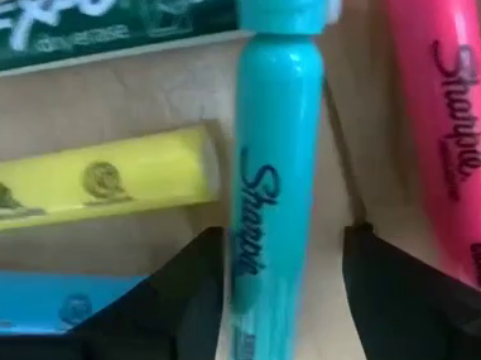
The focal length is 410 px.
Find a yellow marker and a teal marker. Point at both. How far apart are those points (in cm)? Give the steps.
Yellow marker: pixel (145, 173), depth ≈ 9.3 cm
Teal marker: pixel (159, 8), depth ≈ 8.3 cm
Offset in the image plane ≈ 3.4 cm
Depth offset = 9.3 − 8.3 = 1.0 cm
Straight-line distance = √(offset in the image plane² + depth offset²) = √(3.4² + 1.0²) = 3.5 cm
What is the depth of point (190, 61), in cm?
10.4
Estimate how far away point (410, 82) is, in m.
0.090
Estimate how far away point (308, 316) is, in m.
0.119
